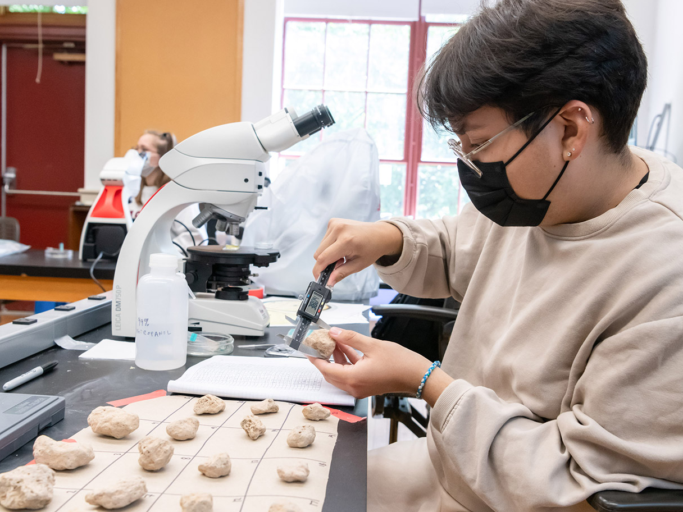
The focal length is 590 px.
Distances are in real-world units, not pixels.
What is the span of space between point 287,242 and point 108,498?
167 cm

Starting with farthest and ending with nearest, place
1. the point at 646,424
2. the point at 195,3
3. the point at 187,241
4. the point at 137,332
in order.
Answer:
1. the point at 195,3
2. the point at 187,241
3. the point at 137,332
4. the point at 646,424

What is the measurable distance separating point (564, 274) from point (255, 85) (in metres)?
3.58

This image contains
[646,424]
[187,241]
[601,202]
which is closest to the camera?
[646,424]

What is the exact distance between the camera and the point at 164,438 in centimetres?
75

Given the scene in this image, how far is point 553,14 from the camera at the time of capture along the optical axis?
29.9 inches

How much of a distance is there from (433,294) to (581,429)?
60 centimetres

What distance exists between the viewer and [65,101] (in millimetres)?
4721

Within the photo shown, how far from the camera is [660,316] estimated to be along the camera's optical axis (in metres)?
0.69

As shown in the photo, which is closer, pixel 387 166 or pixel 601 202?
pixel 601 202

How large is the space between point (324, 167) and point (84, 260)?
102 centimetres

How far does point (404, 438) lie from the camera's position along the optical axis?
2.68 meters

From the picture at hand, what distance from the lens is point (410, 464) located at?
1109mm

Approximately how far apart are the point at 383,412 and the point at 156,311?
2.99 feet

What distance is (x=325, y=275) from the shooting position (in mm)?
1137

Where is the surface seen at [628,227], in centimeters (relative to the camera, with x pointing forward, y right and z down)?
(79, 39, -4)

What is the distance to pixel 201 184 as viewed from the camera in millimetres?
1350

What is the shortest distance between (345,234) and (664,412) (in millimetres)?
625

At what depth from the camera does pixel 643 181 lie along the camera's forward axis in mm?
870

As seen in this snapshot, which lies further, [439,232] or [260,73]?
[260,73]

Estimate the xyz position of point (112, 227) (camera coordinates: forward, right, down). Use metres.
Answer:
(2.30, -0.87, -0.11)

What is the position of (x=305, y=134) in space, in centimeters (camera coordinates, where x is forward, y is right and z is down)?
(132, -8, -27)

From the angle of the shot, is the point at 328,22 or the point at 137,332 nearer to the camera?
the point at 137,332
